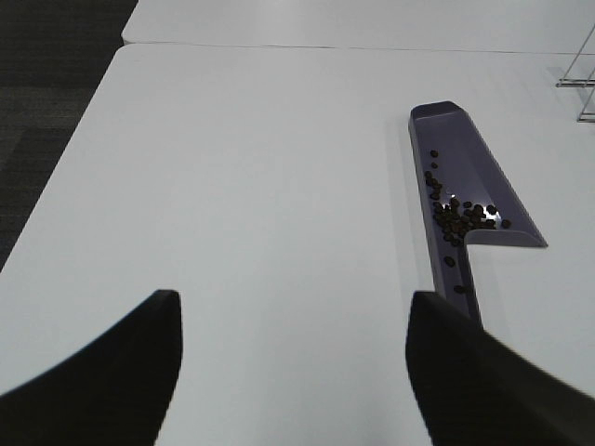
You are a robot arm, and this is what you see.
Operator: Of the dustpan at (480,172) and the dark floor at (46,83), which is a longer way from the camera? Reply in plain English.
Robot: My answer is the dark floor.
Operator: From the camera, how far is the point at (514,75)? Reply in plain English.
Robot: It's about 64.1 centimeters away.
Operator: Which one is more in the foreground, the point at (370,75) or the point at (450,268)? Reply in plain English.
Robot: The point at (450,268) is nearer the lens.
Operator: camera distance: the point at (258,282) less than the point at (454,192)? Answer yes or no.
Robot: yes
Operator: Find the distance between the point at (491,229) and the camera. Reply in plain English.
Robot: It's 45.5 centimeters away.
